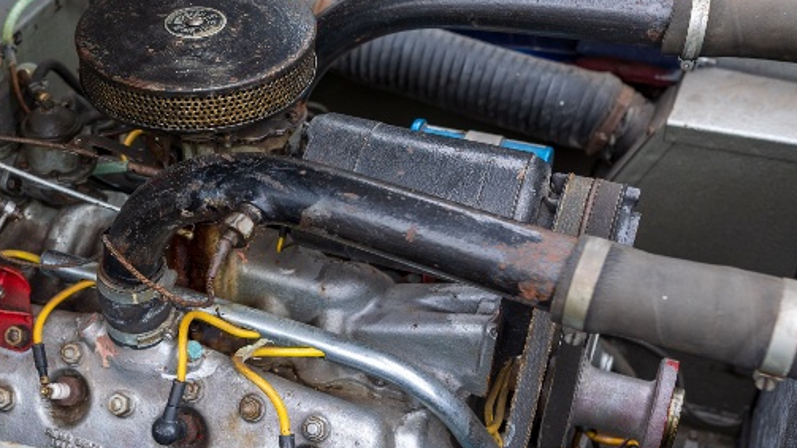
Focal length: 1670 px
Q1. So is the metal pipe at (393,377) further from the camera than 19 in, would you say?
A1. Yes.

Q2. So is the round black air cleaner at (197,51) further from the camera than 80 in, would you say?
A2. No.

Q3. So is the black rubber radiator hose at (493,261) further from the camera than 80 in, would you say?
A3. No.

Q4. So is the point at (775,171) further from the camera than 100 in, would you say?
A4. No.

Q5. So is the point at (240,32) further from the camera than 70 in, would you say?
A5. No.

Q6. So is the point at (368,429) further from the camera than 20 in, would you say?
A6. Yes.

